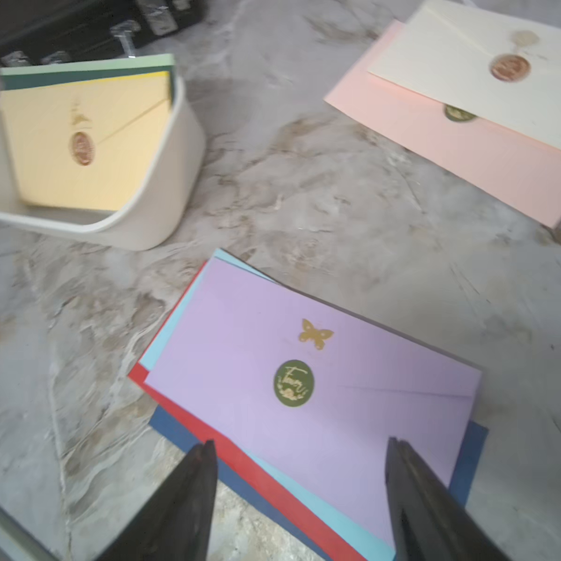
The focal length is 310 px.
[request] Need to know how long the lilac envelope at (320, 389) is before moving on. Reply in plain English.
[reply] Somewhere around 21.9 centimeters.
